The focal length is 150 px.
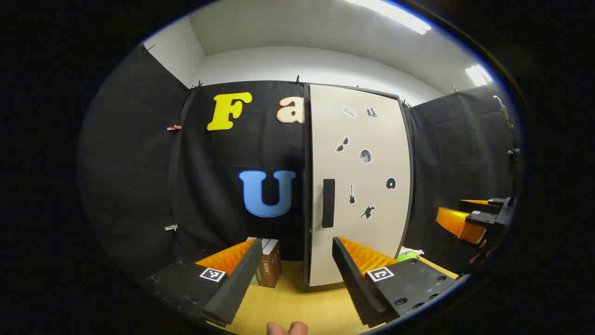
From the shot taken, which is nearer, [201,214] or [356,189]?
[356,189]

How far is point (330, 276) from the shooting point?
430mm

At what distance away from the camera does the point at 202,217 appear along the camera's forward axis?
2.432 ft

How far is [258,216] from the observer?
83.0cm

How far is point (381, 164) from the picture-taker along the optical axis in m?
0.443

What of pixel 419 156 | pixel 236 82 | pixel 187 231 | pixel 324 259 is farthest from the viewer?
pixel 419 156

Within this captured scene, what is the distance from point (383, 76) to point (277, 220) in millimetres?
1672

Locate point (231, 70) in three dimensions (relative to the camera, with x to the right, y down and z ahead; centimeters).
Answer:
(-54.2, -94.8, 87.8)

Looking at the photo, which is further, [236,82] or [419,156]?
[419,156]

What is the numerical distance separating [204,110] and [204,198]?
25.04 inches

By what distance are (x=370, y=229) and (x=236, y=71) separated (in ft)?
4.721

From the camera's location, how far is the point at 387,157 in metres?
0.444

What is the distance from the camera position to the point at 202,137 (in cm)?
75.1

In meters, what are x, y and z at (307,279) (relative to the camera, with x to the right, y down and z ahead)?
(0.044, 0.484, 0.432)

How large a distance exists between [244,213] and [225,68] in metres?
1.320

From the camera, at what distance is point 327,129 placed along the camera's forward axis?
448 millimetres

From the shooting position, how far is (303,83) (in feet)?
3.021

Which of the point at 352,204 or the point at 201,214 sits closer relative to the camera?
the point at 352,204

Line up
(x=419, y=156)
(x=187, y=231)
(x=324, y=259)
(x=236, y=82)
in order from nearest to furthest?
(x=324, y=259), (x=187, y=231), (x=236, y=82), (x=419, y=156)

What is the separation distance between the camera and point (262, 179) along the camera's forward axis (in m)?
0.844

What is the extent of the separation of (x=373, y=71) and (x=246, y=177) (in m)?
1.514

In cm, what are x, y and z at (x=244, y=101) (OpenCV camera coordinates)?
(-34.2, -51.3, 82.8)

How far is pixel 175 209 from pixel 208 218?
224 millimetres
